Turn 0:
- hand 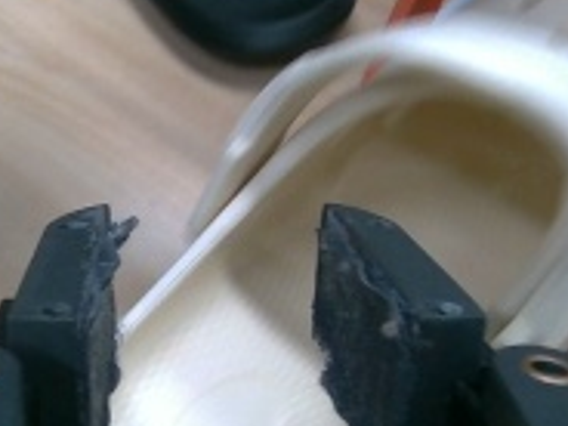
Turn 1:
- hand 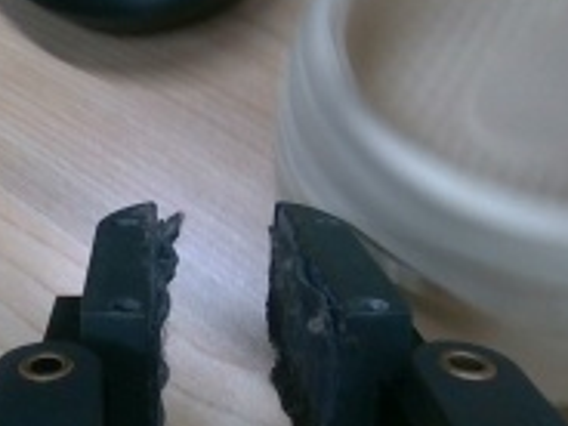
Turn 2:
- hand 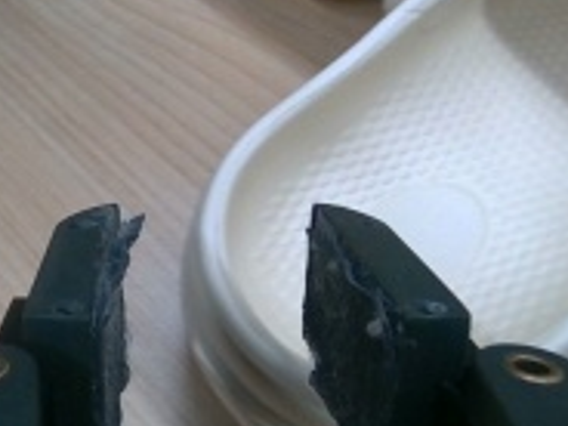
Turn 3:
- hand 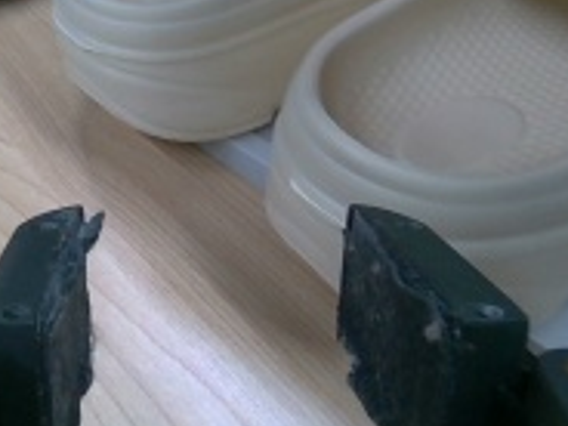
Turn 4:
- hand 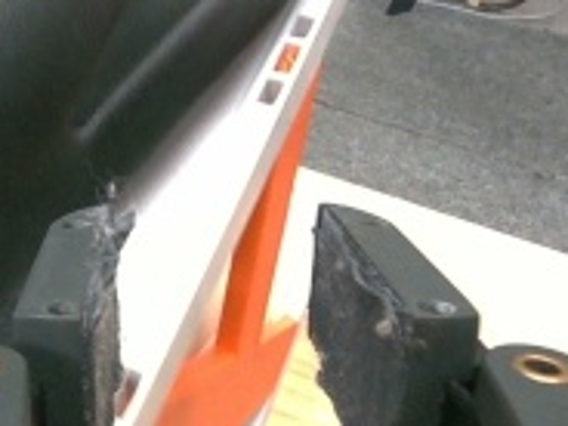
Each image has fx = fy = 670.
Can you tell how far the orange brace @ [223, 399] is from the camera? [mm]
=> 189
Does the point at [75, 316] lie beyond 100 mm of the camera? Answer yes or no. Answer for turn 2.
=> No.
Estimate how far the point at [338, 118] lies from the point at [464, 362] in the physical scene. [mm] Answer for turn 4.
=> 1263
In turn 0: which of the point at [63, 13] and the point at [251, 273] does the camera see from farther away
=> point at [63, 13]
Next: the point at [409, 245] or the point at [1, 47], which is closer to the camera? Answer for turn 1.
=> point at [409, 245]
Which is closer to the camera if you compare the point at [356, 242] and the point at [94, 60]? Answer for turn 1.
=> point at [356, 242]
